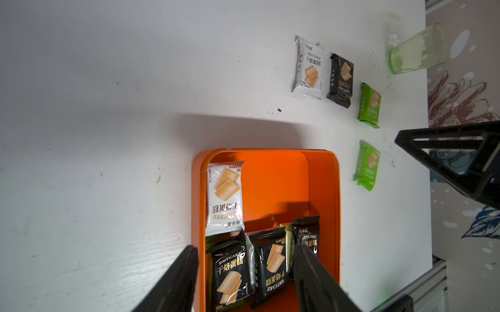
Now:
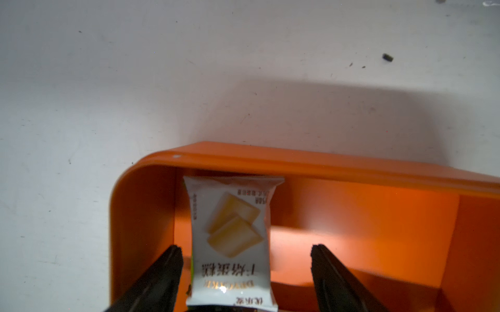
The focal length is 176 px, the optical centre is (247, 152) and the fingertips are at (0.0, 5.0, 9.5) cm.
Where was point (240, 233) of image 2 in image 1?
[230, 187]
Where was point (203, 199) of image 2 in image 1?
[214, 172]
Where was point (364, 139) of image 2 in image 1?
[276, 142]
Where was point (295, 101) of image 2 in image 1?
[249, 127]
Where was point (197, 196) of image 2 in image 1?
[211, 170]
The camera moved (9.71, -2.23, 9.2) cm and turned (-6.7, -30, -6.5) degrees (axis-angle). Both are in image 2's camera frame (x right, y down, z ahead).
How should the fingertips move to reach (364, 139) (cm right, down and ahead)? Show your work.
Same point in image 1: (276, 142)
Lens distortion: small
With the camera's turn undone = (276, 142) rotated by (6.7, 30, 6.5) degrees = (396, 126)
Shift in x = 396 − 364 = 32 px
Pixels from centre = 396 − 247 = 149 px
Depth = (focal length × move right − pixels from centre × move ahead) / shift = (176 × 9.71 − 149 × 9.2) / 32 = (1708.96 − 1370.8) / 32 = 338.16 / 32 = 10.6 cm
Right of the camera = (x − centre x) × depth / focal length = (364 − 247) × 10.6 / 176 = 7.0 cm
Down from the camera = (y − centre y) × depth / focal length = (139 − 152) × 10.6 / 176 = -0.8 cm
Offset = (right, down, depth) − fingertips = (7.0, -0.8, 10.6) − (0.0, 5.0, 9.5) = (7.0, -5.8, 1.1) cm
Between the fingers? no
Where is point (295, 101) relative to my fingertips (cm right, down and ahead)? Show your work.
Same point in image 1: (249, 127)
Lens distortion: small
With the camera's turn undone = (249, 127) rotated by (6.7, 30, 6.5) degrees = (358, 105)
Shift in x = 358 − 295 = 63 px
Pixels from centre = 358 − 247 = 111 px
Depth = (focal length × move right − pixels from centre × move ahead) / shift = (176 × 9.71 − 111 × 9.2) / 63 = (1708.96 − 1021.2) / 63 = 687.76 / 63 = 10.9 cm
Right of the camera ≈ 3.0 cm
Down from the camera ≈ -3.0 cm
Offset = (right, down, depth) − fingertips = (3.0, -3.0, 10.9) − (0.0, 5.0, 9.5) = (3.0, -8.0, 1.4) cm
Between the fingers? no
